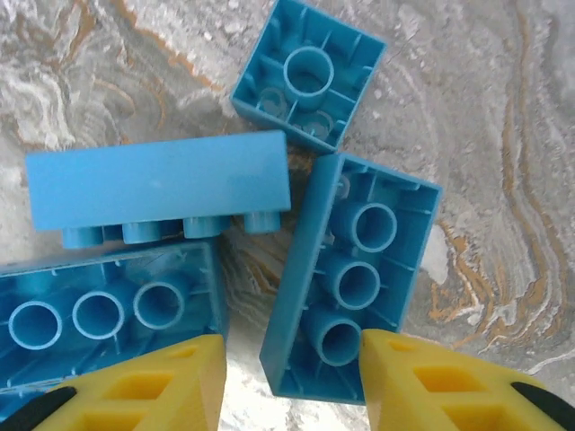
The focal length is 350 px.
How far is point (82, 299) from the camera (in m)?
0.10
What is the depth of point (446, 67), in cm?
11.5
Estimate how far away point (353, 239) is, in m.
0.09
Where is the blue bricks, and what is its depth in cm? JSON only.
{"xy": [156, 190], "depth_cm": 8.5}
